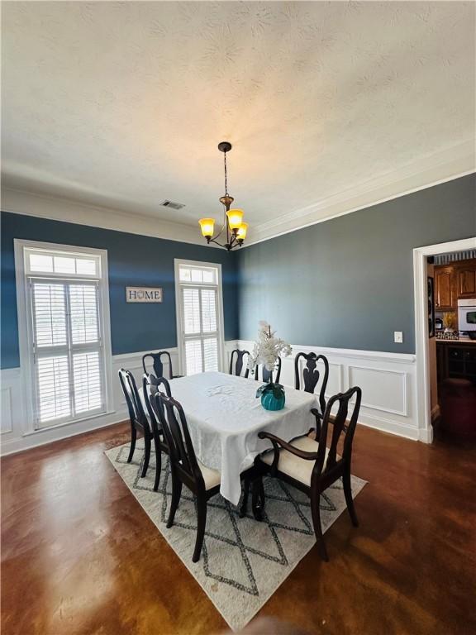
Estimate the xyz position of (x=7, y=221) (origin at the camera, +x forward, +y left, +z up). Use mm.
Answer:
(2982, 2703, 1127)

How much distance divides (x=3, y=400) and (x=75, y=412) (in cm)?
78

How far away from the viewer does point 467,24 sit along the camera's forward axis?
1408 mm

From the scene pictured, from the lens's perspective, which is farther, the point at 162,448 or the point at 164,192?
the point at 164,192

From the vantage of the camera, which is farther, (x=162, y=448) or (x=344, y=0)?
(x=162, y=448)

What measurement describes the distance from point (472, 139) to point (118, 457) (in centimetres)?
482

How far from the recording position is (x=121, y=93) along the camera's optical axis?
1755 mm

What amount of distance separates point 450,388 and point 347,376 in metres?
1.16

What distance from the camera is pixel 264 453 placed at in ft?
6.25

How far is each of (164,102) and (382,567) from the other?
11.0 ft

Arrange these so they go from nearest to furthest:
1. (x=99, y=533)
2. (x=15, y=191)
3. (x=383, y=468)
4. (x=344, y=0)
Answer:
1. (x=344, y=0)
2. (x=99, y=533)
3. (x=383, y=468)
4. (x=15, y=191)

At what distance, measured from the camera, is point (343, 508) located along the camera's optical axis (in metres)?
1.98

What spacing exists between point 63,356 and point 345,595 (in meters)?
3.59

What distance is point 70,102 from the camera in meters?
1.83

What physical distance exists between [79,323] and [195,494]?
9.22 feet

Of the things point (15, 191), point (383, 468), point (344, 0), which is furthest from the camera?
point (15, 191)

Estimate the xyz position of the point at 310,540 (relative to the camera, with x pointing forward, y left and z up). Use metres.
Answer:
(1.71, -0.49, -1.50)

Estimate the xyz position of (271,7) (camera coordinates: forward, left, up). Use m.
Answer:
(1.29, -0.17, 1.57)

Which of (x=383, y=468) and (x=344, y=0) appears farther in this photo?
(x=383, y=468)

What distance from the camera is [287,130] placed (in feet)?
7.18

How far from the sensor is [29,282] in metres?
3.09

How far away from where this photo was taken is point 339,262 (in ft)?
11.8

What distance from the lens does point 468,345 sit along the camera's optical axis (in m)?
4.03
